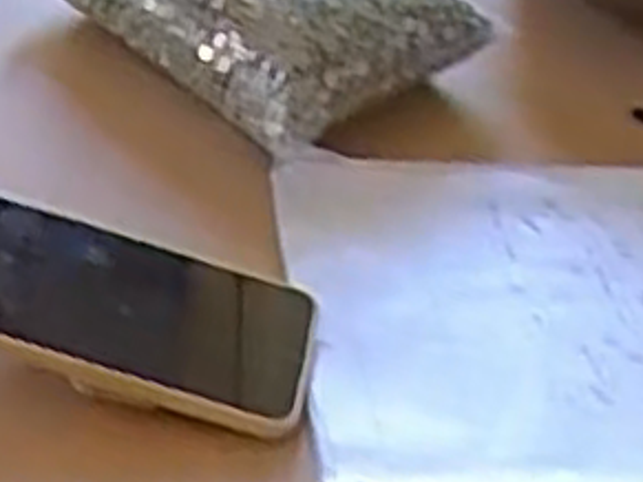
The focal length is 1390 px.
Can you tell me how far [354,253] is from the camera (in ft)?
2.093

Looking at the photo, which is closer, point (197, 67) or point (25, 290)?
point (25, 290)

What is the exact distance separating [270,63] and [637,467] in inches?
9.67

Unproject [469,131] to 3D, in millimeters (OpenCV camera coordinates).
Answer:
(79, -59, 749)

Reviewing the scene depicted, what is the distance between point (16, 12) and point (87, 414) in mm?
287

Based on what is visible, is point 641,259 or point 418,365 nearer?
point 418,365

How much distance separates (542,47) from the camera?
878 mm

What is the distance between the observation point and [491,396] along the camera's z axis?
58.1cm

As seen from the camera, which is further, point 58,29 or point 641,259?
point 58,29

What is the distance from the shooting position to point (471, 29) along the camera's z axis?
28.69 inches

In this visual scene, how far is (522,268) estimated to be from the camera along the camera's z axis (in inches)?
25.32

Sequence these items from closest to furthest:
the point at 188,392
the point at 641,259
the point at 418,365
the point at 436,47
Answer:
the point at 188,392 → the point at 418,365 → the point at 641,259 → the point at 436,47

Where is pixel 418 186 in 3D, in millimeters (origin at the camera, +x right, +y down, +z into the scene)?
(46, -26, 667)

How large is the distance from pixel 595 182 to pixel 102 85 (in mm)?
250

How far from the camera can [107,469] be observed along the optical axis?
20.71 inches

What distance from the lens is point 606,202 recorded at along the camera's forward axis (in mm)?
671

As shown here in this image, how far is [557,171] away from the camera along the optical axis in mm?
683

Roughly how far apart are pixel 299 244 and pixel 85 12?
193 millimetres

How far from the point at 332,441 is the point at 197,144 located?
0.642ft

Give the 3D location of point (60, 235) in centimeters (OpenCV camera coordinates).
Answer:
(-10.8, -0.2, 57.1)

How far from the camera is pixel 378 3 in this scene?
2.243 ft

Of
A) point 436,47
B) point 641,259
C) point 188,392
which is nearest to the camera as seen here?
point 188,392

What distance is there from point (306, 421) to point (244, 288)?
67mm
